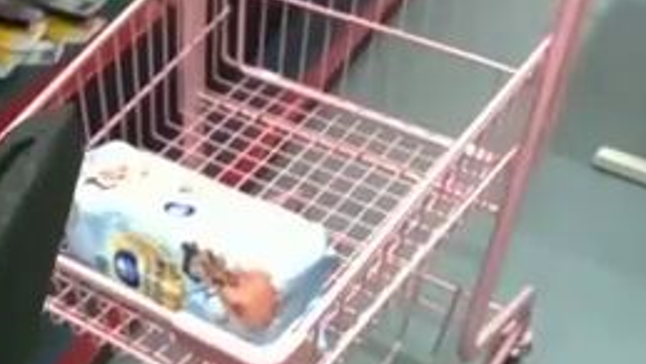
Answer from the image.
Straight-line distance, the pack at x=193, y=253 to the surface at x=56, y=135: 0.48m.
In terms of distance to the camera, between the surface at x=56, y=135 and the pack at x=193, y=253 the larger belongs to the pack at x=193, y=253.
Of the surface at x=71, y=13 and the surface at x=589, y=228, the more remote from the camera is the surface at x=589, y=228.
